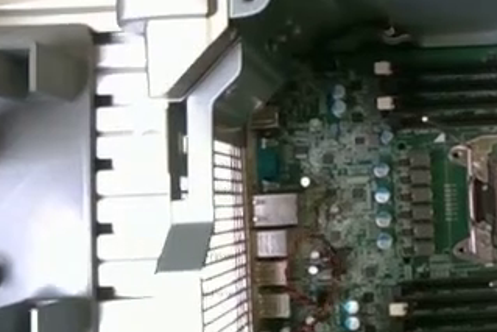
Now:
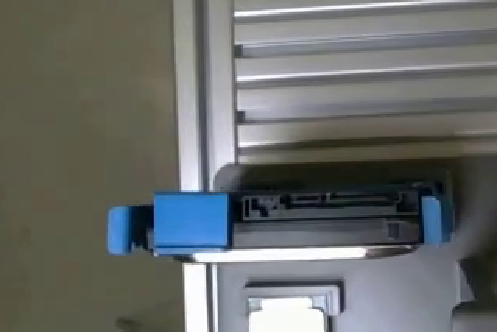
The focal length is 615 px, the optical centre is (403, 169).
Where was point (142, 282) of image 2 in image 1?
out of view
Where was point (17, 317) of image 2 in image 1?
out of view
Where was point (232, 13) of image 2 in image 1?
out of view
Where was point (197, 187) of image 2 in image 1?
out of view
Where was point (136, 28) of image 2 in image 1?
out of view
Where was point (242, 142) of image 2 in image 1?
out of view
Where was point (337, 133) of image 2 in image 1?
out of view
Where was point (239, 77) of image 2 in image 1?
out of view
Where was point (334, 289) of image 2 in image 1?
out of view
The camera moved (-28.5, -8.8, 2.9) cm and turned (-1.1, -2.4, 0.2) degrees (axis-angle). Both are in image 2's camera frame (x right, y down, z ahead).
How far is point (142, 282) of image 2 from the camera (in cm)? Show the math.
In image 1: out of view, so can't triangulate
Depth by eye ≈ 122.0 cm
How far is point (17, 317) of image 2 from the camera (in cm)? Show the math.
In image 1: out of view, so can't triangulate
Depth by eye ≈ 123.3 cm
